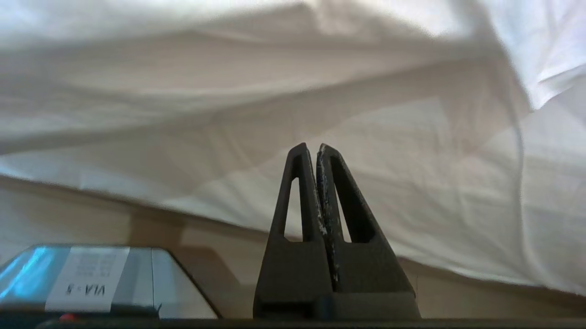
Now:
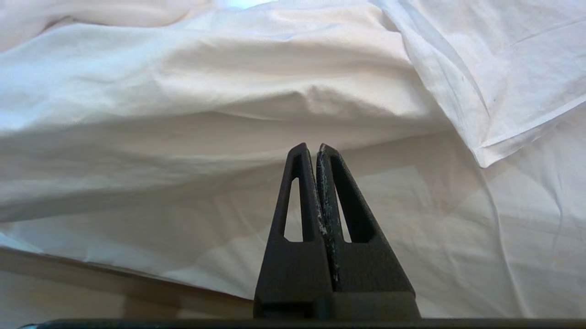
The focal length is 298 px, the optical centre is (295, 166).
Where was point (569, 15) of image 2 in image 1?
out of view
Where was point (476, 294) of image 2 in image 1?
[481, 232]
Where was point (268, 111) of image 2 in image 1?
[264, 31]
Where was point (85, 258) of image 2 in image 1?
[79, 186]
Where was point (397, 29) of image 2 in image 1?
out of view
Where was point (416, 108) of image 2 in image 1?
[459, 27]
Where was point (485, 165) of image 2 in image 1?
[538, 106]
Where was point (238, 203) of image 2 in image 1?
[234, 135]
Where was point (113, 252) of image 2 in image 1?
[107, 180]
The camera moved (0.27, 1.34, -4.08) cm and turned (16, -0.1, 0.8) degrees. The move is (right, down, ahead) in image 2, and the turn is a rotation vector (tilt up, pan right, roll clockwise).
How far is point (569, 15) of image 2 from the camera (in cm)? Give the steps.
Match in image 1: out of view, so can't triangulate
Depth ≈ 27.3 cm
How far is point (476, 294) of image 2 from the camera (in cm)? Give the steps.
Match in image 1: (481, 232)
Lens distortion: small
With the camera's turn undone = (481, 232) rotated by (-16, 0.1, -0.8) degrees = (504, 325)
Disparity in y = 325 − 294 = 31 px
Pixels from centre = 325 − 166 = 159 px
Depth = (focal length × move down − pixels from centre × move ahead) ÷ disparity = (298 × 1.34 − 159 × (-4.08)) ÷ 31 = (399.32 − (-648.72)) ÷ 31 = 1048.04 ÷ 31 = 33.8 cm
